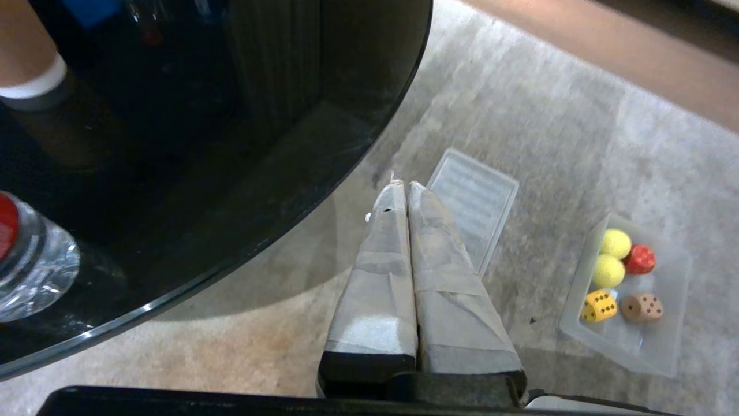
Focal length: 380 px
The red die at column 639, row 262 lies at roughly 752 millimeters from the camera.
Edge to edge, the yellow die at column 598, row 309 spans 59 millimeters.
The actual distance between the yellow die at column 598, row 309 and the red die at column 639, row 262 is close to 155 millimeters.
